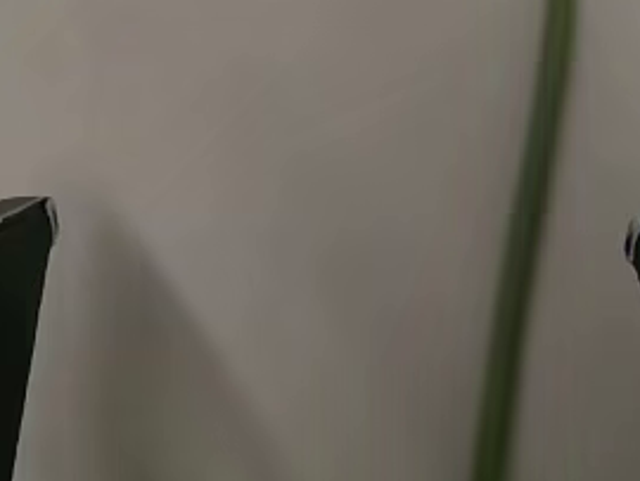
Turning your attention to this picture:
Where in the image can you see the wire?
(553, 81)

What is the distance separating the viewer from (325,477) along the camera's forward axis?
0.397 ft

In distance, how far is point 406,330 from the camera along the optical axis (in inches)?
4.97

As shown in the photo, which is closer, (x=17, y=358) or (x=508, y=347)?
(x=17, y=358)

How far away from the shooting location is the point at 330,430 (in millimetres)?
122

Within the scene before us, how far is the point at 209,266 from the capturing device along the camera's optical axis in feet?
0.416

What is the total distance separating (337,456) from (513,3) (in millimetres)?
72

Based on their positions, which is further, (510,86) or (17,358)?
(510,86)

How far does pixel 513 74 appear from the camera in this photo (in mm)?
139

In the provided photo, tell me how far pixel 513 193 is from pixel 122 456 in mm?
64

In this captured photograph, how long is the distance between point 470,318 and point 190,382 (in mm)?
38

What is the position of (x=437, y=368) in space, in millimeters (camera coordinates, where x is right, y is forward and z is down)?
(15, 125, 16)

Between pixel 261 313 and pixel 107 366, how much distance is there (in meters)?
0.021

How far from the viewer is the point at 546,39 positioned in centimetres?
14.2

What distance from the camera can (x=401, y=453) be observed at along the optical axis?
0.122 meters

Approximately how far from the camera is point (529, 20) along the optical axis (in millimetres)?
142

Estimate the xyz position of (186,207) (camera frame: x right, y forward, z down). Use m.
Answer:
(-0.018, 0.129, -0.005)
